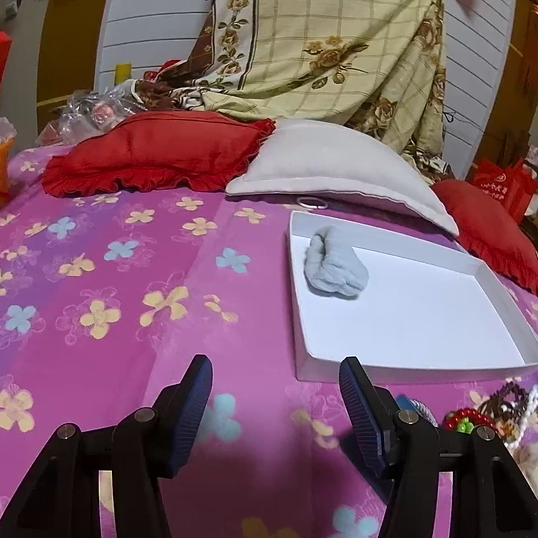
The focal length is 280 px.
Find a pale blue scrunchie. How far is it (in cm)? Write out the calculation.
Location: (334, 268)
Opposite edges: (312, 236), (351, 296)
Apparent span = sqrt((351 - 312)^2 + (296 - 236)^2) = 72 px
Physical span: about 6.9 cm
Distance = focal length * physical span / apparent span = 280 * 6.9 / 72 = 26.8 cm
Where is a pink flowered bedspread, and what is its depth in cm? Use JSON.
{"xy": [70, 309], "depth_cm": 19.5}
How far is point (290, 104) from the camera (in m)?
0.73
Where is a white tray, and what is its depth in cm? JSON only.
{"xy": [435, 315], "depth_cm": 28.3}
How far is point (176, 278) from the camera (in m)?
0.25
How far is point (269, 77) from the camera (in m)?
0.70
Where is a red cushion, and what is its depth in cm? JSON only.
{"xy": [168, 148], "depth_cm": 37.3}
